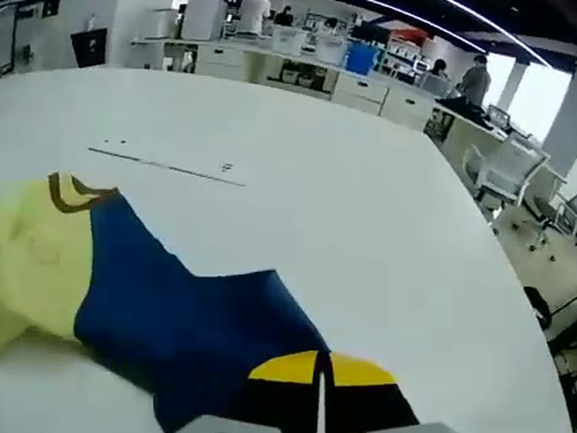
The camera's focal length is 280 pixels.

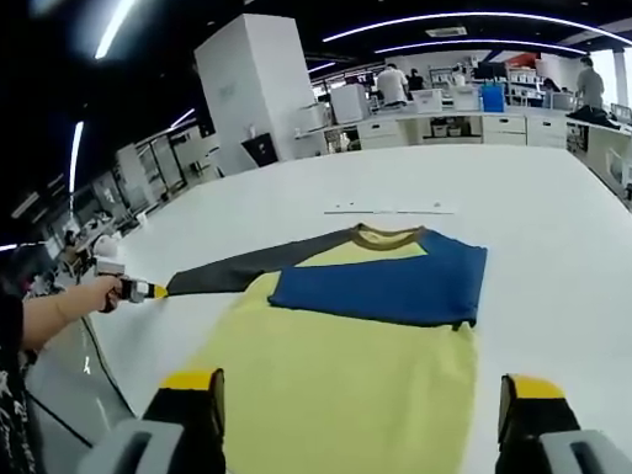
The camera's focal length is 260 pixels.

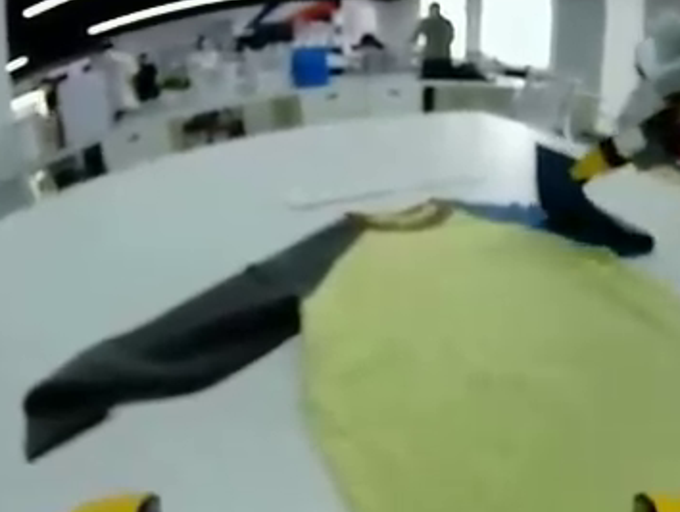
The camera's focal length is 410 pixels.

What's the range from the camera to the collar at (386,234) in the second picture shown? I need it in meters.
0.450
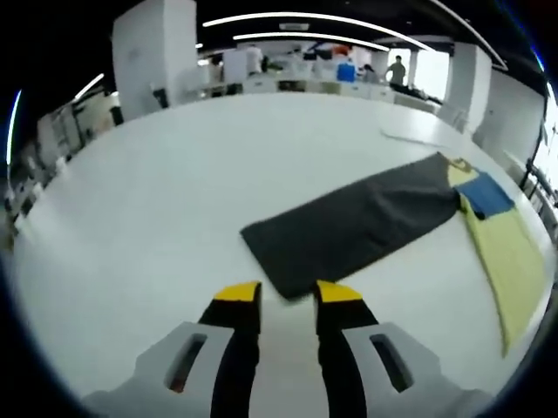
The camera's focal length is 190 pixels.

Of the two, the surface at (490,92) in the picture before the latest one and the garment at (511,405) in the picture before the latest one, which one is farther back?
surface at (490,92) in the picture before the latest one
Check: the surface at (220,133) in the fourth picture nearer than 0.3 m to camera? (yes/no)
no
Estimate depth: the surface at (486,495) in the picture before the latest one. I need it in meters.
0.179
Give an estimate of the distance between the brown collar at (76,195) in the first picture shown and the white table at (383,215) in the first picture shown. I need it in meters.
0.424
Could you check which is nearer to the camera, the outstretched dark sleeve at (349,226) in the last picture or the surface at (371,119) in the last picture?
outstretched dark sleeve at (349,226) in the last picture
